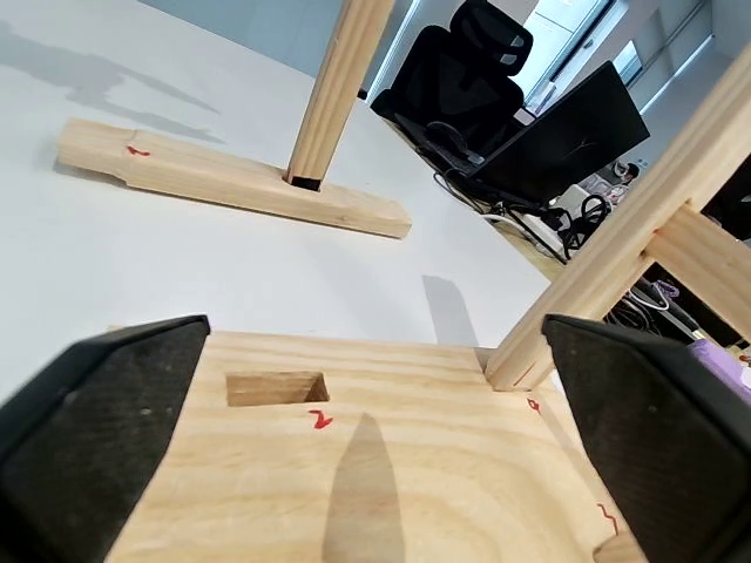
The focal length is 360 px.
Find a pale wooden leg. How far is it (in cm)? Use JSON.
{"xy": [360, 22], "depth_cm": 20.3}
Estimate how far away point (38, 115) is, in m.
0.203
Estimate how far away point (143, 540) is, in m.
0.080
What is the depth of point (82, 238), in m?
0.162
